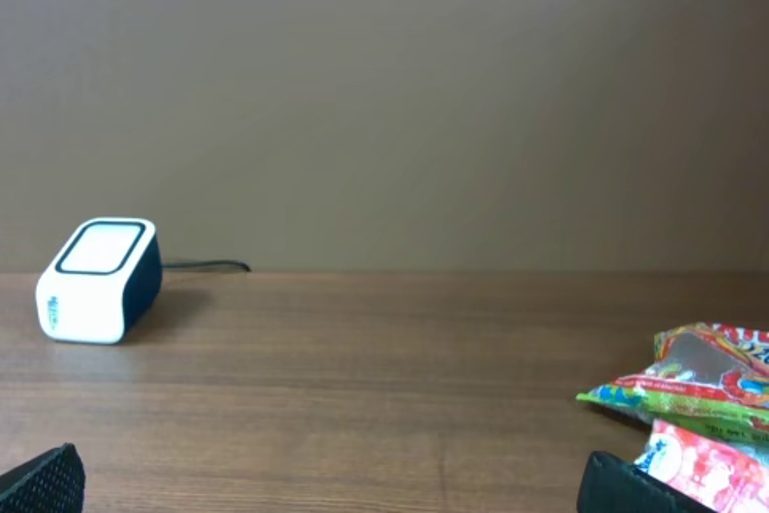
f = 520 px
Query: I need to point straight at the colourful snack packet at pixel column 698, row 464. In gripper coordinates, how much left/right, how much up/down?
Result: Move the gripper 20 cm to the right and 14 cm down.
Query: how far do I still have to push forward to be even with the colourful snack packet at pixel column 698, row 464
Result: Approx. 15 cm.
